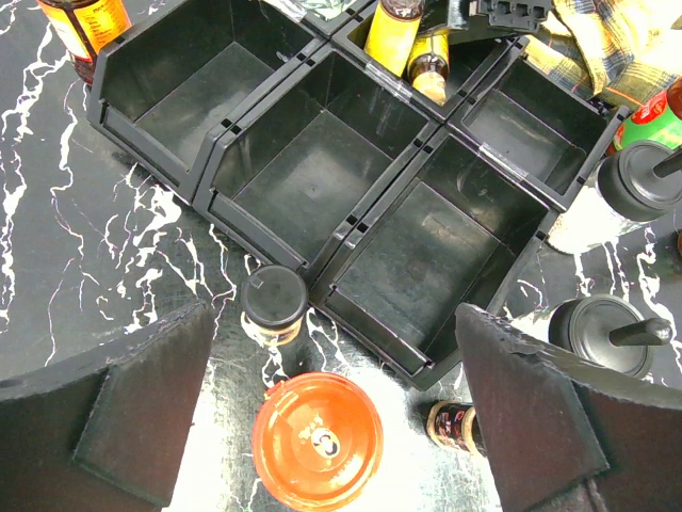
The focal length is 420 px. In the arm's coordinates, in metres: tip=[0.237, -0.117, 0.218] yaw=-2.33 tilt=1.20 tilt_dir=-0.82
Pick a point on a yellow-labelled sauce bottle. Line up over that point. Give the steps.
Yellow-labelled sauce bottle: pixel (396, 20)
Going straight down, the gripper lands at: (303, 363)
Gap right in the picture ≈ 0.058 m
Gap up in the picture ≈ 0.261 m
Picture right, in the arm's axes = (cos(yaw), sin(yaw)) = (cos(-2.33), sin(-2.33)) = (-0.688, -0.725)
Picture up, in the arm's axes = (-sin(yaw), cos(yaw)) = (0.725, -0.688)
Move = gap right * picture right + gap up * picture up = 0.058 * (-0.688, -0.725) + 0.261 * (0.725, -0.688) = (0.149, -0.222) m
Target = tip + move = (0.237, -0.117) + (0.149, -0.222) = (0.386, -0.339) m
Distance to move = sqrt(0.149^2 + (-0.222)^2) = 0.267 m
Lined up before the move (within 0.02 m)? 0.267 >= 0.02, so no
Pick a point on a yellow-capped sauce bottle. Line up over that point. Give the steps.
Yellow-capped sauce bottle: pixel (86, 24)
Going straight down, the gripper lands at: (303, 363)
Gap right in the picture ≈ -0.184 m
Gap up in the picture ≈ 0.247 m
Picture right, in the arm's axes = (cos(yaw), sin(yaw)) = (cos(-2.33), sin(-2.33)) = (-0.688, -0.725)
Picture up, in the arm's axes = (-sin(yaw), cos(yaw)) = (0.725, -0.688)
Move = gap right * picture right + gap up * picture up = -0.184 * (-0.688, -0.725) + 0.247 * (0.725, -0.688) = (0.306, -0.037) m
Target = tip + move = (0.237, -0.117) + (0.306, -0.037) = (0.543, -0.154) m
Distance to move = sqrt(0.306^2 + (-0.037)^2) = 0.308 m
Lined up before the move (within 0.02 m)? 0.308 >= 0.02, so no
